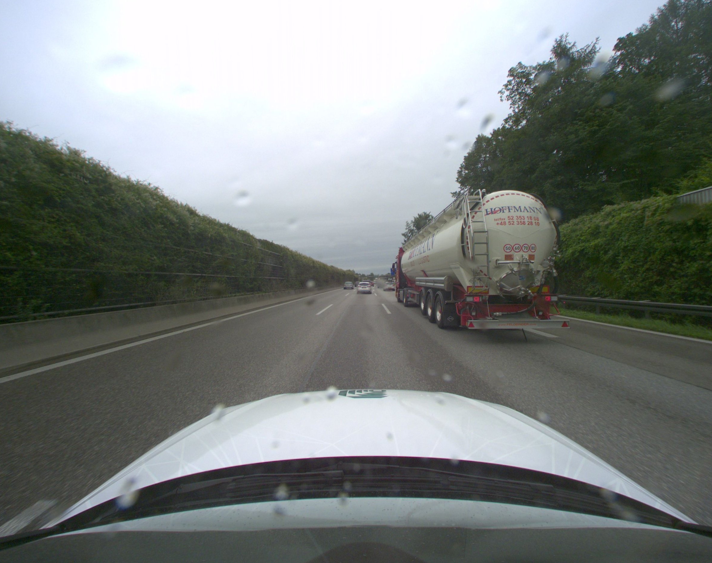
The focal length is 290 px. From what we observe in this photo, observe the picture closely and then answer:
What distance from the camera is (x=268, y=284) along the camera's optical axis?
22.2 metres

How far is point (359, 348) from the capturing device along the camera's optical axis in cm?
675

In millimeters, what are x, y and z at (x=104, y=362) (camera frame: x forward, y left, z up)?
(5781, 4942, -1567)

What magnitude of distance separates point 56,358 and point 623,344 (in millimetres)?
12342

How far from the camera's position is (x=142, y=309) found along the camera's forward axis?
8640mm

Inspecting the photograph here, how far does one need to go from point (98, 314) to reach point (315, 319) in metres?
6.65

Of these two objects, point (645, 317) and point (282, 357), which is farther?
point (645, 317)

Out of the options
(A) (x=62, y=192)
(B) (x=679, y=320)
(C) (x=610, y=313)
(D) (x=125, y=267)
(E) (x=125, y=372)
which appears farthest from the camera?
(C) (x=610, y=313)

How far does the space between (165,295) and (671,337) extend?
1536 cm

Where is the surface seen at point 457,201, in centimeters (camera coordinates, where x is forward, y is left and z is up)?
(759, -267, 206)

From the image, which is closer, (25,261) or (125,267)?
(25,261)

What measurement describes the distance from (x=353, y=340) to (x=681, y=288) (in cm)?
1145

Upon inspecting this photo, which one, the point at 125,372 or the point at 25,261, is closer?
the point at 125,372

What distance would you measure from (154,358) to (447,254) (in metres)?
7.47

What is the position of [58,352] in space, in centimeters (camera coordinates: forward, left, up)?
(605, 612, -143)

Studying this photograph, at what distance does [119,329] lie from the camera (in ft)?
25.4

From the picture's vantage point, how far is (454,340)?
293 inches

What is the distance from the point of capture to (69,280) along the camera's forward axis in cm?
710

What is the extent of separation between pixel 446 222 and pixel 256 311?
1059 centimetres

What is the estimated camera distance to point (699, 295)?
9376mm

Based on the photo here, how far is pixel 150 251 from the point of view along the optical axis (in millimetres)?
9748

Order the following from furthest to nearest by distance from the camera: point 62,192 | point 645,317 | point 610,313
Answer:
point 610,313 > point 645,317 > point 62,192

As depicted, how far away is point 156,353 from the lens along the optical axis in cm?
643
